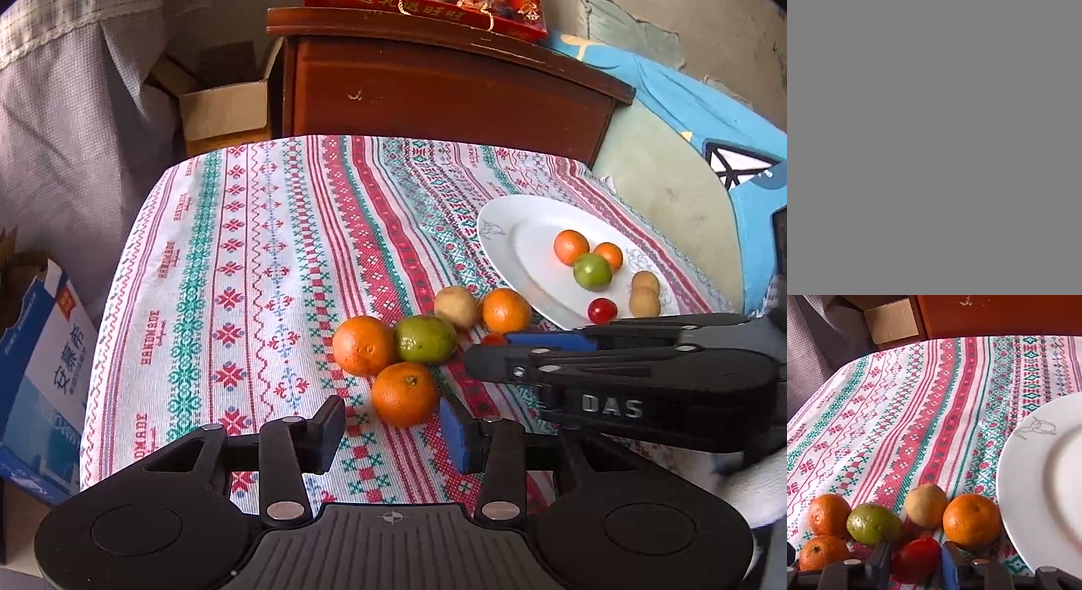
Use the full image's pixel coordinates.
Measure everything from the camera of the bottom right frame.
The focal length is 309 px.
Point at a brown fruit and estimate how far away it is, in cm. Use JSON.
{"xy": [926, 505], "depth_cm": 18.2}
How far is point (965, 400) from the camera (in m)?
0.286
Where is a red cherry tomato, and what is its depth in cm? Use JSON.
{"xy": [917, 559], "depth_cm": 14.3}
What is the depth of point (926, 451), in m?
0.245
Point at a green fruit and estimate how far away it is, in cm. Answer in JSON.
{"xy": [873, 524], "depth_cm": 18.0}
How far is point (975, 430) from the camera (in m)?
0.248
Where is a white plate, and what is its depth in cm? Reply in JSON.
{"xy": [1055, 463], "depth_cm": 19.3}
